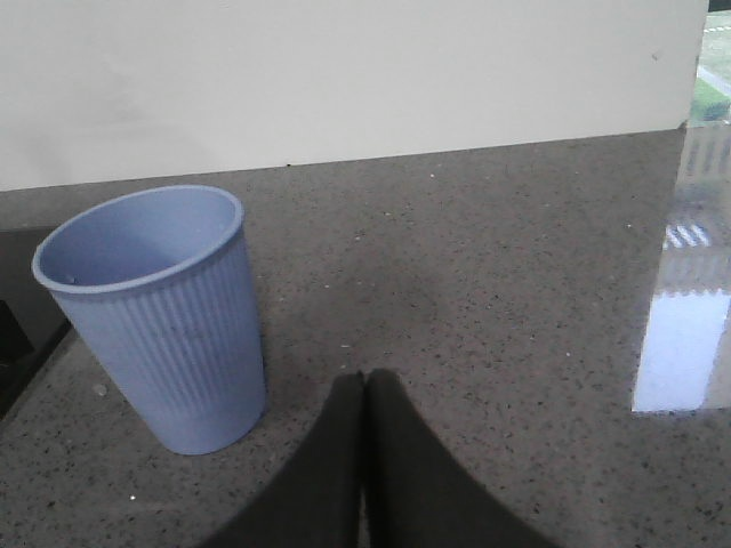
The nearer to the camera, of the point at (229, 497) and the point at (221, 107), is the point at (229, 497).
The distance between the lens and the point at (687, 17) is 44.3 centimeters.
From the lens, the point at (637, 485) is about 22.5 centimeters away.
distance from the point at (221, 107) to the point at (637, 485) is roughly 43.9 centimeters
Between the point at (103, 436) and the point at (540, 304), the one that lies farther from the camera is the point at (540, 304).
In this image, the depth of the point at (230, 481) is roughly 25.1 centimeters.
Going straight from the point at (103, 436) to the point at (229, 497) covers 8.2 centimeters.
